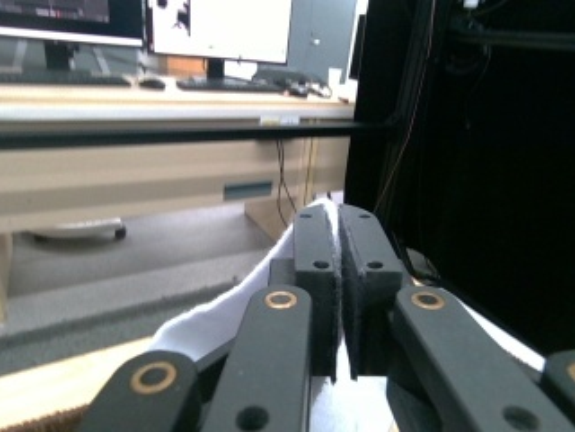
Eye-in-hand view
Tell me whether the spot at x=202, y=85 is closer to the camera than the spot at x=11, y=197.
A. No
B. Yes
A.
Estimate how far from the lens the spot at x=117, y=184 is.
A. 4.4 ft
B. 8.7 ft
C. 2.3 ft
A.
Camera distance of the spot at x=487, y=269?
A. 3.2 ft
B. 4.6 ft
B.
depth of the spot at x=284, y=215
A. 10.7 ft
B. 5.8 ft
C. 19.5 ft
B.
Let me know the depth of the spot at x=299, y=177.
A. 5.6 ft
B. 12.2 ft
A.
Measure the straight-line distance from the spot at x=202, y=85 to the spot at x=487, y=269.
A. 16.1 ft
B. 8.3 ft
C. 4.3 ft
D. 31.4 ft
C.
